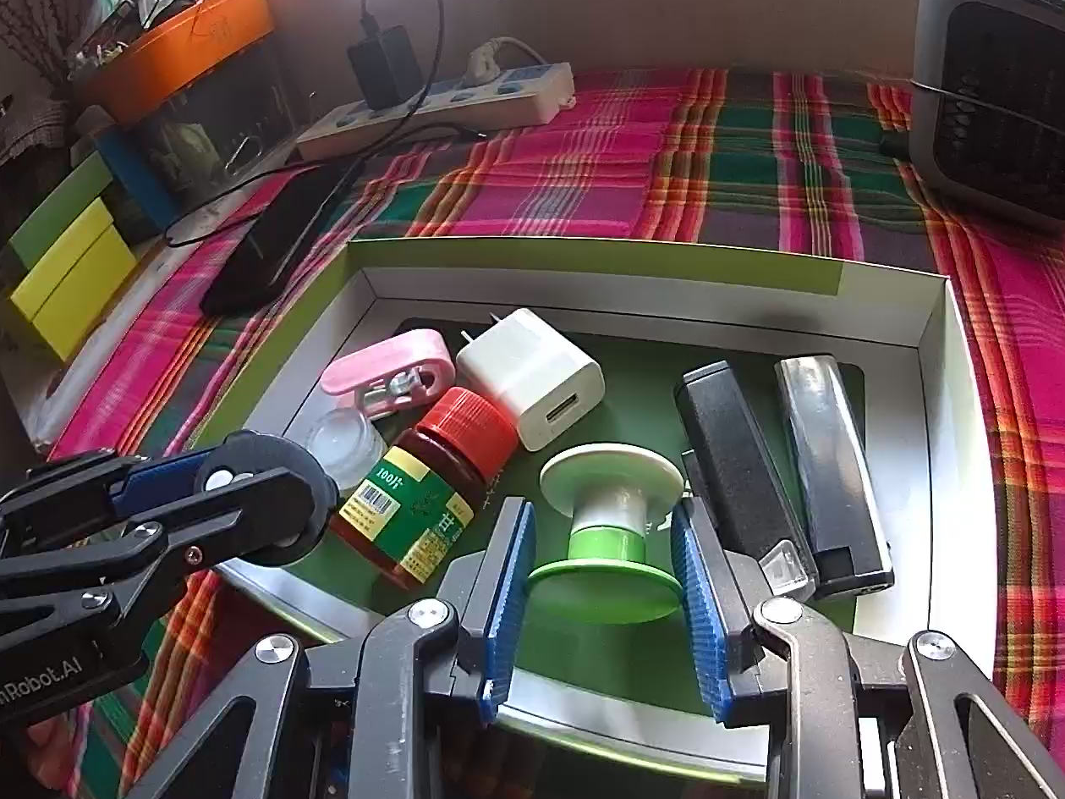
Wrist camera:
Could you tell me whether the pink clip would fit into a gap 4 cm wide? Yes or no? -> yes
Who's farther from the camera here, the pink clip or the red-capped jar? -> pink clip
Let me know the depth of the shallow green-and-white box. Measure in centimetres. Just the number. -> 13.8
